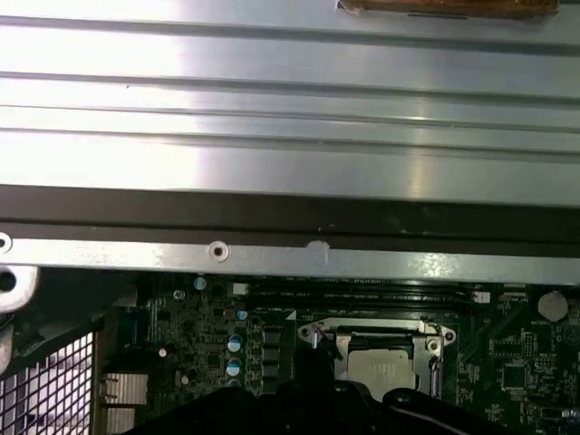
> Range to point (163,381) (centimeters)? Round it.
23 centimeters
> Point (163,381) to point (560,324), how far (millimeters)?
267 millimeters
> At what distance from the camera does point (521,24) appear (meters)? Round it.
0.27 meters
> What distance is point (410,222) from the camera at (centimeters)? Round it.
8 centimeters
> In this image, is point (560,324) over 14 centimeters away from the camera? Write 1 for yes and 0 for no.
1
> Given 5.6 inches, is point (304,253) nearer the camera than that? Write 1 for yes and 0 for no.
1
